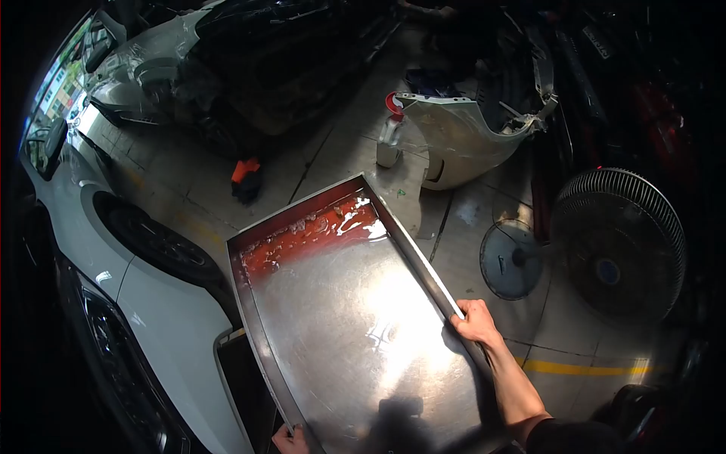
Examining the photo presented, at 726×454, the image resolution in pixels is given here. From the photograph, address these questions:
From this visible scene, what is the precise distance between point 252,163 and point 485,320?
1280 millimetres

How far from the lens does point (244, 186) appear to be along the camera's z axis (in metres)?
1.164

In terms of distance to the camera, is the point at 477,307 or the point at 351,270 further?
the point at 351,270

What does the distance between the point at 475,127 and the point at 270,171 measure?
1046 mm

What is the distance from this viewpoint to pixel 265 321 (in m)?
0.557

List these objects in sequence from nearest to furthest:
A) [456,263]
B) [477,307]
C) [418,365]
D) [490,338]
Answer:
1. [490,338]
2. [477,307]
3. [418,365]
4. [456,263]

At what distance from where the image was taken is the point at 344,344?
1.709 ft

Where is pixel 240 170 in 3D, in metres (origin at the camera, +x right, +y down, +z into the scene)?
(-0.739, -0.296, 1.143)

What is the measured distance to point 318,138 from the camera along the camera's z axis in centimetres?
127.3

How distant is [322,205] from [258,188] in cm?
71.4

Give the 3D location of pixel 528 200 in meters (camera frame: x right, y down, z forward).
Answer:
(0.996, -0.143, 1.230)

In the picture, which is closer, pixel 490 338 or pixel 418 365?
pixel 490 338

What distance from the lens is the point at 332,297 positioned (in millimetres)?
586

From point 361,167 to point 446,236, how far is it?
1.947 feet

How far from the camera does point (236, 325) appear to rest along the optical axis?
0.652 meters

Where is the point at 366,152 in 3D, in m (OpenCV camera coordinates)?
(-0.027, -0.401, 1.302)

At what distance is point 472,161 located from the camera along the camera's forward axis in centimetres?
83.7

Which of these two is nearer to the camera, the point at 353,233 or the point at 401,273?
the point at 401,273

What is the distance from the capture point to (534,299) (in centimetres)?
106.9

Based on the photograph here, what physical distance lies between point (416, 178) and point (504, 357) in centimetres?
105.3

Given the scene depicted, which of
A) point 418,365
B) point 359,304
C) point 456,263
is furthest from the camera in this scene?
point 456,263

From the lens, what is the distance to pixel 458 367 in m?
0.460

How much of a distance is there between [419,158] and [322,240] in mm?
904
